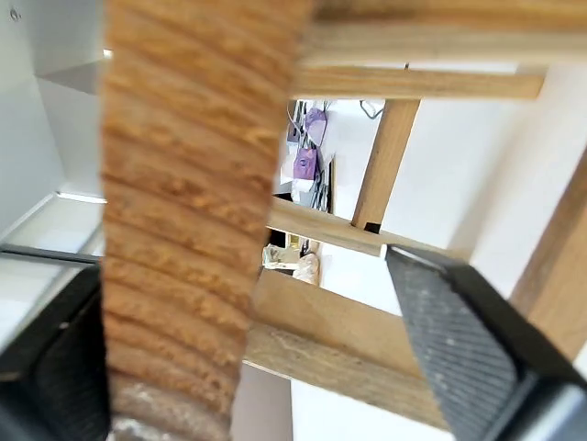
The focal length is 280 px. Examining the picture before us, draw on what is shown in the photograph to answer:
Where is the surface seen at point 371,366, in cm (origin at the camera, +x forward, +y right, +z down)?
(10.8, 3.3, 5.1)

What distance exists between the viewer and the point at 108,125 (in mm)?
51

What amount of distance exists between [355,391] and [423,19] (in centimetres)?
11.9

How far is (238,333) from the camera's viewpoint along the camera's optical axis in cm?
6.4

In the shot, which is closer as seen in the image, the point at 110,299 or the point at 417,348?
the point at 110,299

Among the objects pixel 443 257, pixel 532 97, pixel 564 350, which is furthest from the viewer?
pixel 532 97

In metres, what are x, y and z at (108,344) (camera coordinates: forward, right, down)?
(0.063, -0.040, 0.025)

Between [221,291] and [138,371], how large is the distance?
0.03 m

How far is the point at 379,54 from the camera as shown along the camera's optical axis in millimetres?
67

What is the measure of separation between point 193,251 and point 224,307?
14 millimetres

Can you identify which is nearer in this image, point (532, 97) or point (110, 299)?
point (110, 299)

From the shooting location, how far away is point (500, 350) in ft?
0.17

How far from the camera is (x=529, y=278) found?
5.19 inches

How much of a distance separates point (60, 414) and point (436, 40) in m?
0.12

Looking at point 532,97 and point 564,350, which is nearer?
point 564,350

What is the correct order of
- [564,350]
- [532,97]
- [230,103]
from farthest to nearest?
1. [532,97]
2. [564,350]
3. [230,103]

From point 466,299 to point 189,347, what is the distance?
0.06 meters

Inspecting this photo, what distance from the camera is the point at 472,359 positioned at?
0.194 feet

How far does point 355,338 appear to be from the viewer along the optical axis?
0.12 meters

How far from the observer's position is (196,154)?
0.05 metres

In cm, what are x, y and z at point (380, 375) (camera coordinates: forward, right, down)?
(10.9, 3.7, 5.4)

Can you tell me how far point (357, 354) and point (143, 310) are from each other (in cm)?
8.2

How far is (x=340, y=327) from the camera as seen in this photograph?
0.390ft
